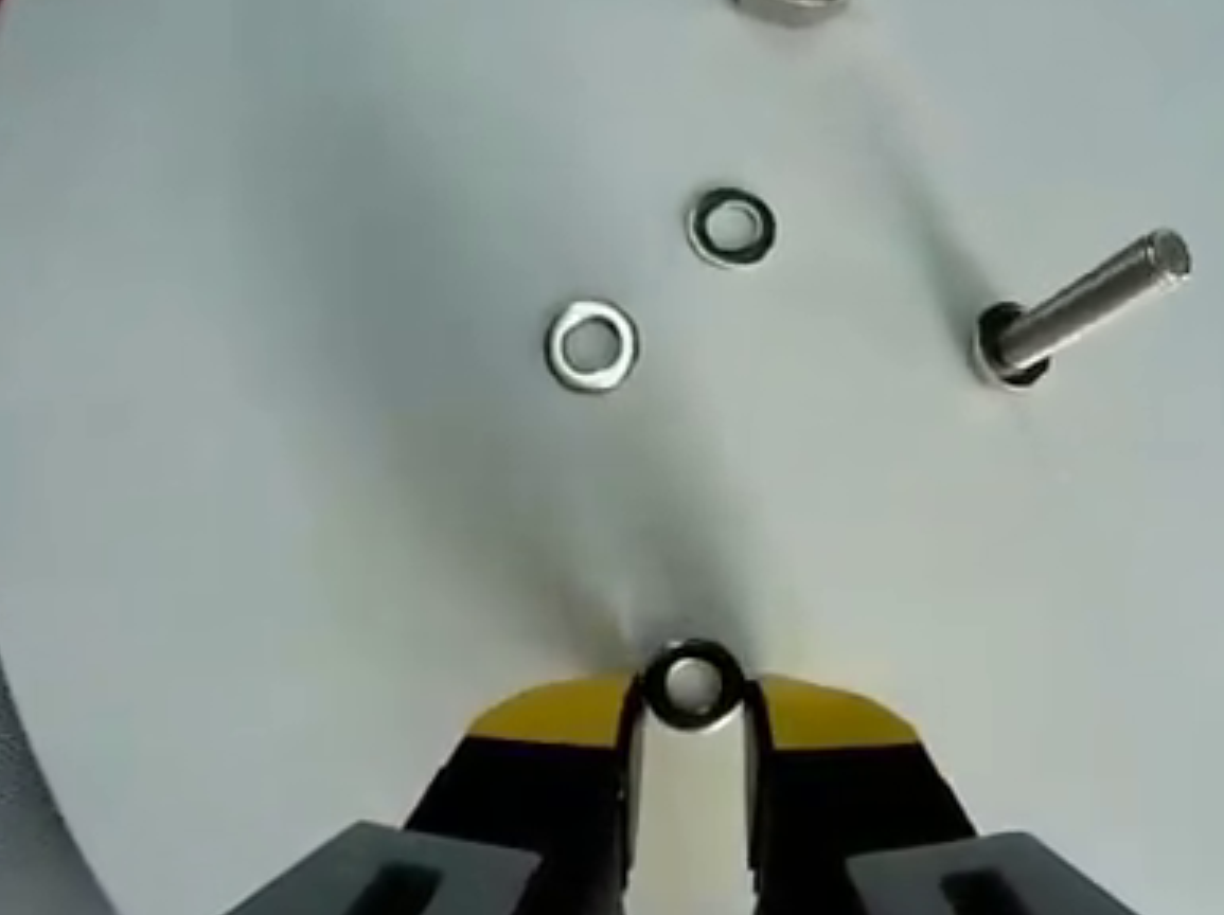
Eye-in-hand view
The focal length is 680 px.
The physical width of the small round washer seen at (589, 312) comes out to 1.8cm.
